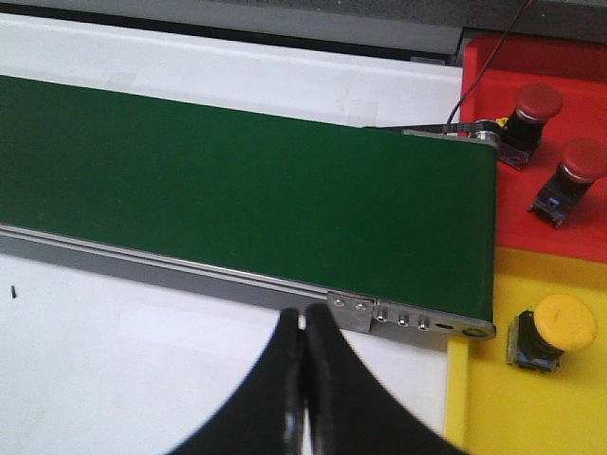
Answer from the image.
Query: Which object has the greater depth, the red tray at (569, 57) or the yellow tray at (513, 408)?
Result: The red tray.
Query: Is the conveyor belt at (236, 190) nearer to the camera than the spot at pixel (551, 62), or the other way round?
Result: The conveyor belt at (236, 190).
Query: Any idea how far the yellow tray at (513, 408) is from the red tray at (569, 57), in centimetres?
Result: Roughly 35 cm.
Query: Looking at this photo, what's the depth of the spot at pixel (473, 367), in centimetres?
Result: Roughly 36 cm.
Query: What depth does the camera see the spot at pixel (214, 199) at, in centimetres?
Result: Roughly 36 cm.
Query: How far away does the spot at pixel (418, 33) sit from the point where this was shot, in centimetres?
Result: Roughly 51 cm.
